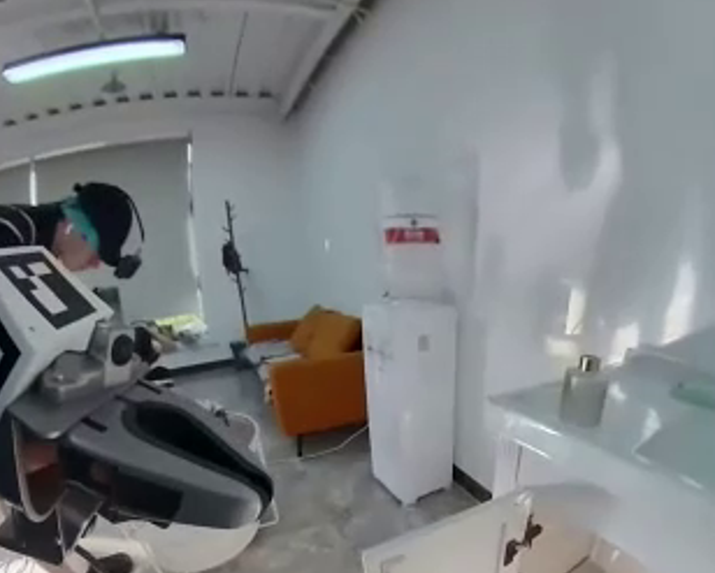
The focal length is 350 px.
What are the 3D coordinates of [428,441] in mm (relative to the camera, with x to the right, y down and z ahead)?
(276, 630, 1321)

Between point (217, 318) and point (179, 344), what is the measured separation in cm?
50.7

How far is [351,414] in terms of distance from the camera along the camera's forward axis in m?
1.862

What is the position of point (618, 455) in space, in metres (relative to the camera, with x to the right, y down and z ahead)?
(0.278, 0.167, 0.275)

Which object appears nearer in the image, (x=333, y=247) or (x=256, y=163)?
(x=333, y=247)

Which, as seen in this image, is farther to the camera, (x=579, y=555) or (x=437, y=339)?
(x=437, y=339)

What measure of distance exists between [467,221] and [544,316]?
1.642 ft

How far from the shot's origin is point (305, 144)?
3508 mm

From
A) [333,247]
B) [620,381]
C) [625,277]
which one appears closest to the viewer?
[620,381]

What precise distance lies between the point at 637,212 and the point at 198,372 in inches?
158.52

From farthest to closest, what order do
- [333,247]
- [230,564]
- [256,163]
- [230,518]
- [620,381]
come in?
[256,163] → [333,247] → [230,564] → [620,381] → [230,518]

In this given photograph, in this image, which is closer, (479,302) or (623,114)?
(623,114)

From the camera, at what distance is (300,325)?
284.4 cm

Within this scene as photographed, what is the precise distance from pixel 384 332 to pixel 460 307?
1.050 ft

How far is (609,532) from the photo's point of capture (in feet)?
0.941

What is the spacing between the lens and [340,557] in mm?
1016

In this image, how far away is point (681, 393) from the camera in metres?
0.470

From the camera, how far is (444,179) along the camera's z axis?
146.7 centimetres

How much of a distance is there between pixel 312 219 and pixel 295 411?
2.005 m

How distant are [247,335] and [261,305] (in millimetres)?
540

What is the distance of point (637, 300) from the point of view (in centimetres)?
68.4

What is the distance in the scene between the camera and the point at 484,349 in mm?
1221

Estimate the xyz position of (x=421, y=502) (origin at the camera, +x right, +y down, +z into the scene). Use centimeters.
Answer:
(24.4, 91.6, 129.5)
